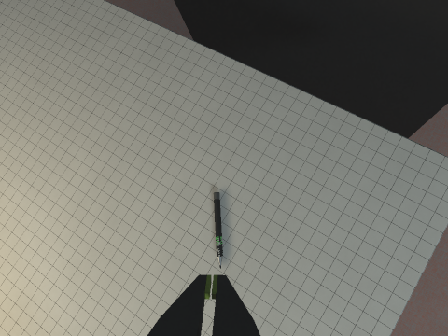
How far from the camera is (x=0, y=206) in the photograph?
49.9 centimetres

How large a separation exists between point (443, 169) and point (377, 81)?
1.697 feet

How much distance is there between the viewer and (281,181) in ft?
1.365

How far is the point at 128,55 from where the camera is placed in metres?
0.513

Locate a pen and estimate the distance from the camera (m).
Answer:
(217, 227), 0.412 m

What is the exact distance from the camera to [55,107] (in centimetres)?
52.0

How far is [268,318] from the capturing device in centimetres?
38.3

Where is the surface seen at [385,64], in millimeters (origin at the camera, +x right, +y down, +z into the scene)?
(387, -246, 743)

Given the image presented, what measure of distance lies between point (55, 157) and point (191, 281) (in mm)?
287

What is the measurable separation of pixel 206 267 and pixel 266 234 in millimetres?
89

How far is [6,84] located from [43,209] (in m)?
0.241

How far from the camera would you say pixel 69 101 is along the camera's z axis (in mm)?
516

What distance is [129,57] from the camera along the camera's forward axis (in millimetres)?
511

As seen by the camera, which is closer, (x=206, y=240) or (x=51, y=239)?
(x=206, y=240)

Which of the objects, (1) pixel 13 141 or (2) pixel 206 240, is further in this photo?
(1) pixel 13 141

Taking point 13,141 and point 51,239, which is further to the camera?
point 13,141

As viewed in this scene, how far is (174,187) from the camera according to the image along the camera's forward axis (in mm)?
446

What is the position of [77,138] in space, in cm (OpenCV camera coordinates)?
(-22.7, -4.6, 49.7)
